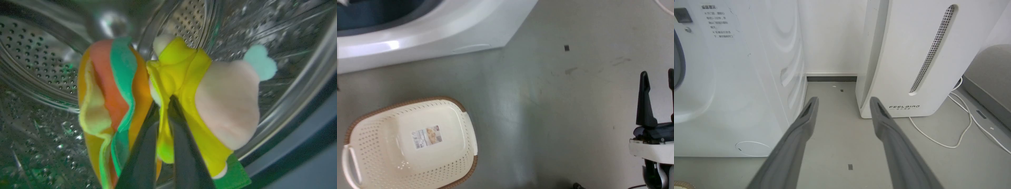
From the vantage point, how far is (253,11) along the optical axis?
283 millimetres

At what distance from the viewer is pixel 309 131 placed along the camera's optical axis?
107 mm

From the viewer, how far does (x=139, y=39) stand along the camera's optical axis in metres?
0.338

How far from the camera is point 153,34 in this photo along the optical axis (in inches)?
13.48

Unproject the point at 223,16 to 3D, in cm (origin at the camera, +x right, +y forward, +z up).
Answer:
(14.9, 33.3, 19.7)

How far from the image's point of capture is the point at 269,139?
135mm

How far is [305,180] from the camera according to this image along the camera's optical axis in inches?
4.01

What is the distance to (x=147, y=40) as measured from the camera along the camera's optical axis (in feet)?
1.140

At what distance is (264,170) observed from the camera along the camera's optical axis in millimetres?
131

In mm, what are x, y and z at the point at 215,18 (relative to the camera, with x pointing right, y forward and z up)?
(131, 344, 197)

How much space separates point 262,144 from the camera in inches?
5.49
